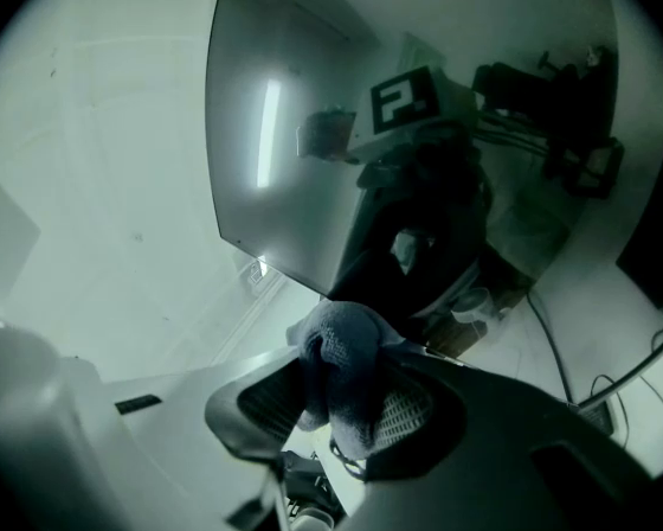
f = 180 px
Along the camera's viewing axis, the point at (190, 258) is 2.39 m out.
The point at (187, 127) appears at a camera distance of 1.52 m.
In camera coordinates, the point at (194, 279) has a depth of 2.59 m.
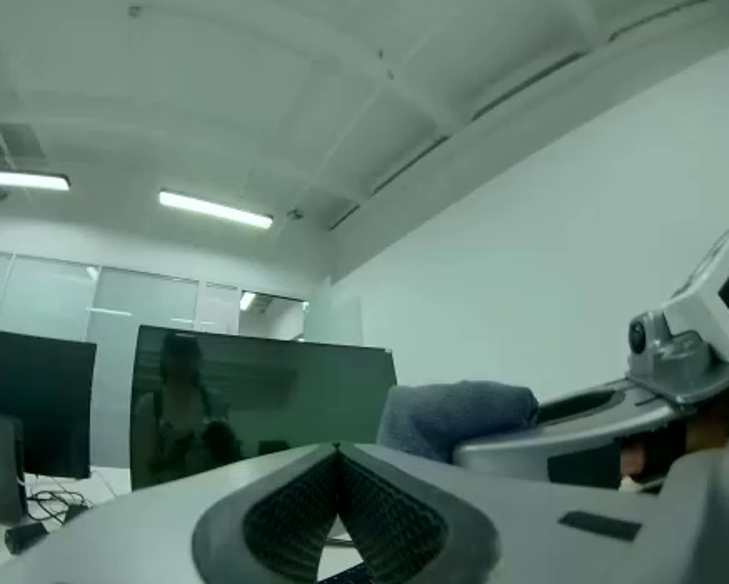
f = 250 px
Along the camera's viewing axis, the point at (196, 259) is 2.64 m out.
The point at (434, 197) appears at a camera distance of 2.52 m.
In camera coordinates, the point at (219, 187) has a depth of 2.89 m.
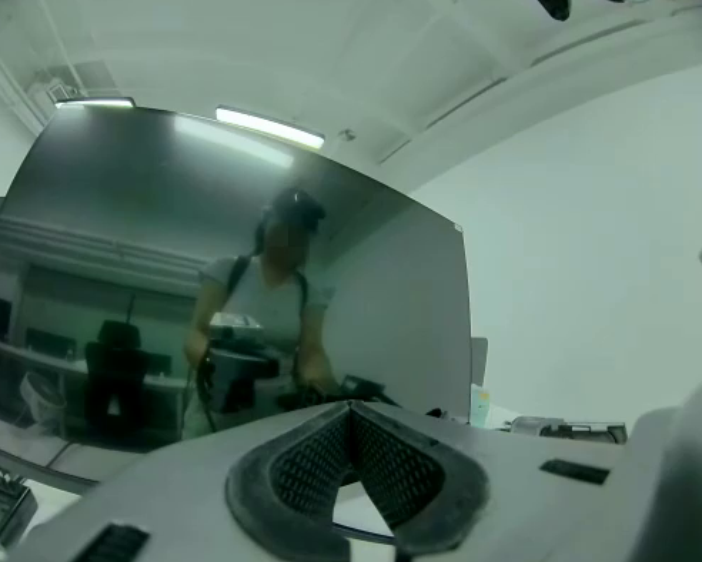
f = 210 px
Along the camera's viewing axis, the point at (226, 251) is 0.16 m out.
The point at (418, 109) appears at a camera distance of 2.34 m.
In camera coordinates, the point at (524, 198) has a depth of 1.23 m.
